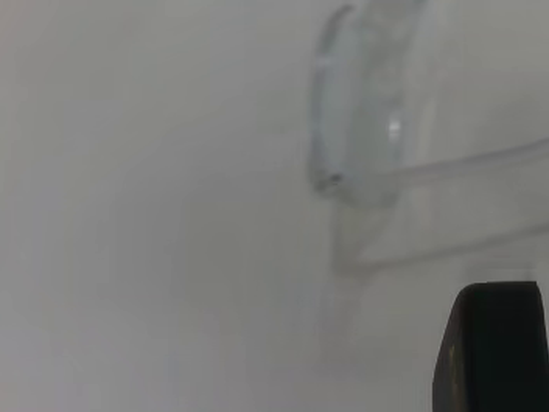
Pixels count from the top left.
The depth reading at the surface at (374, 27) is 38.6cm.
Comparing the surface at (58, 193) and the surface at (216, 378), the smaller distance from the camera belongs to the surface at (216, 378).
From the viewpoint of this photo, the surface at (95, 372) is 39.8cm away.
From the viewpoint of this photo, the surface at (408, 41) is 37.5cm away.
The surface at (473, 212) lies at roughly 33.2cm from the camera.
